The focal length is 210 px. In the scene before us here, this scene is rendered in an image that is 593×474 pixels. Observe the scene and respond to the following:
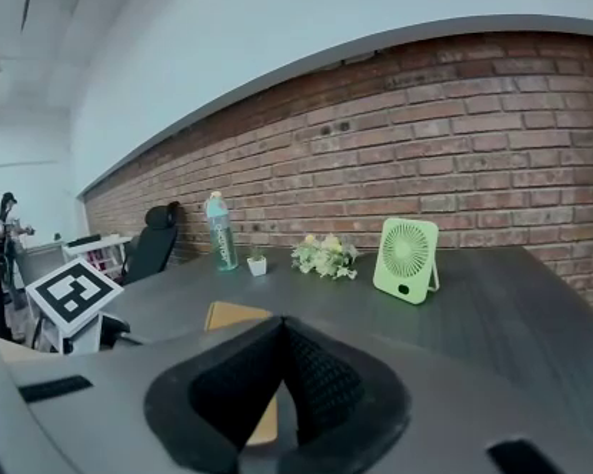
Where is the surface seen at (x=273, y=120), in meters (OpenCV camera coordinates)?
(-0.093, -0.478, 0.807)

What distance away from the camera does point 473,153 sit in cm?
52.2

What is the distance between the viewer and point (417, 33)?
0.419 meters

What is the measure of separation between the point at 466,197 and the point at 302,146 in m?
0.597

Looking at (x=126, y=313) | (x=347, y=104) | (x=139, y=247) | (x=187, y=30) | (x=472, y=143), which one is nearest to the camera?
(x=126, y=313)

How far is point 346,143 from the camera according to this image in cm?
70.0

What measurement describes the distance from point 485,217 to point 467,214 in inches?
2.24

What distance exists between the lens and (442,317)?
33.9 cm

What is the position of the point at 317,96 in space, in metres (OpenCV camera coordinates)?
(0.083, -0.517, 0.697)

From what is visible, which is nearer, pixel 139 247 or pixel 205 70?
pixel 205 70

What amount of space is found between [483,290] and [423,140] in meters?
0.465

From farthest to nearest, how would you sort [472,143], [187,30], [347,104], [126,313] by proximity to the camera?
[187,30]
[347,104]
[472,143]
[126,313]

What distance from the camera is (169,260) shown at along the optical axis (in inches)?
58.45

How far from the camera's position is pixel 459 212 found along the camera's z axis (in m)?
0.588

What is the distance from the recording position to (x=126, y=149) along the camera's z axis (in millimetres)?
1251

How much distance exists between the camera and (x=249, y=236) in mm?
1022

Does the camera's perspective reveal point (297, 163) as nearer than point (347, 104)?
No

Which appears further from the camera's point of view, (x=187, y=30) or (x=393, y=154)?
(x=187, y=30)

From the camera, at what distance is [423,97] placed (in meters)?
0.542

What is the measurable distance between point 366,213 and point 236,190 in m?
0.609

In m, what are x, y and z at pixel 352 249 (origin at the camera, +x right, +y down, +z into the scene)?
(0.168, 0.038, 0.643)

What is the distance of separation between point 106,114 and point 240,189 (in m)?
1.781

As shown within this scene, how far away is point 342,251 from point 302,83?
25.44 inches
